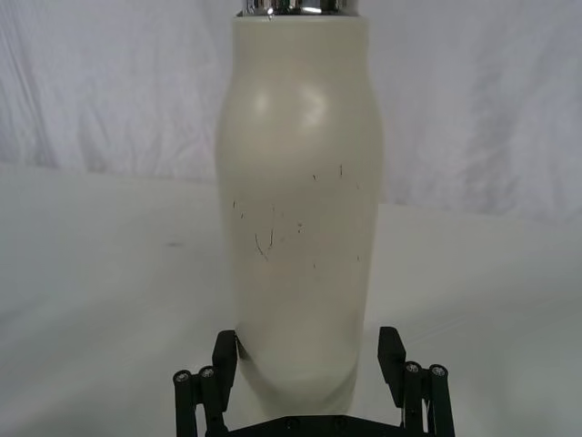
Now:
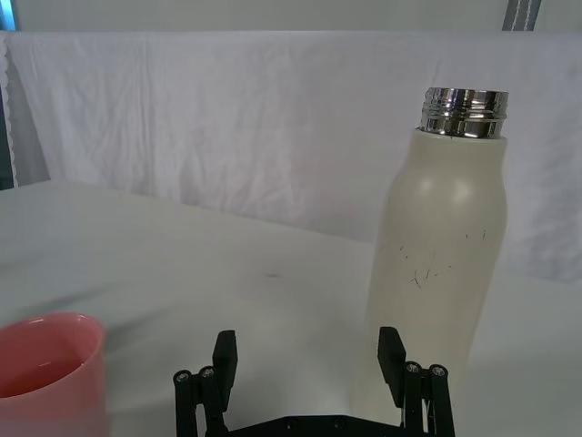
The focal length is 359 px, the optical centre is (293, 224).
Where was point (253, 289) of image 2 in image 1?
[147, 261]
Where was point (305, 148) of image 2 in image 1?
[212, 91]
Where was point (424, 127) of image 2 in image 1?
moved
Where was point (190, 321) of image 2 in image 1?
[58, 313]
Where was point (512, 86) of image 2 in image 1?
out of view
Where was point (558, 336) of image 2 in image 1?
[487, 274]
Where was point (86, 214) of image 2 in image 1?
out of view
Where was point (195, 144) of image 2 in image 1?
[88, 98]
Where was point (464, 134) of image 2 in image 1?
moved
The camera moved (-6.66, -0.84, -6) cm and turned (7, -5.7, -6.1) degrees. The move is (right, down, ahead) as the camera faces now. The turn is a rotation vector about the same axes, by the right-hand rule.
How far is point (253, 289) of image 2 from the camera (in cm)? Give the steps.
In image 1: (147, 261)
Lens distortion: small
With the camera's turn undone = (147, 261) rotated by (-7, 5.7, 6.1) degrees = (180, 290)
Shift in x = 180 − 253 = -73 px
Pixels from centre = 180 − 293 = -113 px
Depth = (focal length × move right − pixels from centre × move ahead) / shift = (359 × (-6.66) − (-113) × (-6)) / (-73) = (-2390.94 − 678) / (-73) = -3068.94 / (-73) = 42.0 cm
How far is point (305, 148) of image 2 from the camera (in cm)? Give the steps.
In image 1: (212, 91)
Lens distortion: small
With the camera's turn undone = (212, 91) rotated by (-7, 5.7, 6.1) degrees = (263, 135)
Shift in x = 263 − 305 = -42 px
Pixels from centre = 263 − 293 = -30 px
Depth = (focal length × move right − pixels from centre × move ahead) / shift = (359 × (-6.66) − (-30) × (-6)) / (-42) = (-2390.94 − 180) / (-42) = -2570.94 / (-42) = 61.2 cm
